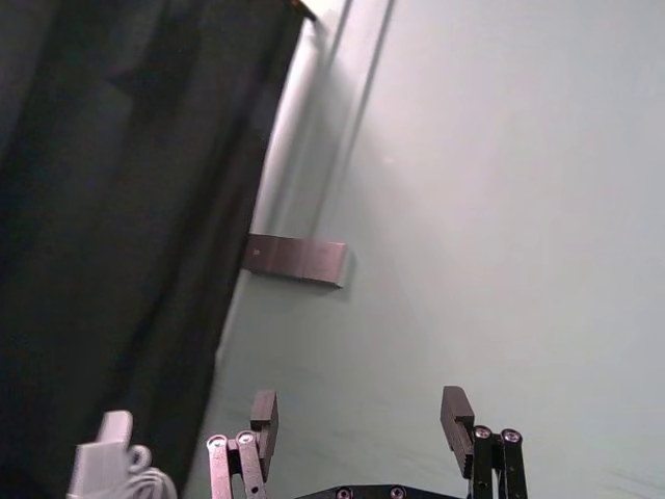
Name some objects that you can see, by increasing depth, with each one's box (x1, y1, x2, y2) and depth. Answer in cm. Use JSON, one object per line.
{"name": "black curtain", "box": [0, 0, 302, 498], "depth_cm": 81.6}
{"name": "brown rectangular block", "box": [303, 241, 347, 287], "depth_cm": 83.6}
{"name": "brown rectangular block", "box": [269, 237, 308, 279], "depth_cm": 88.6}
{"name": "brown rectangular block", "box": [242, 234, 276, 273], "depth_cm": 92.9}

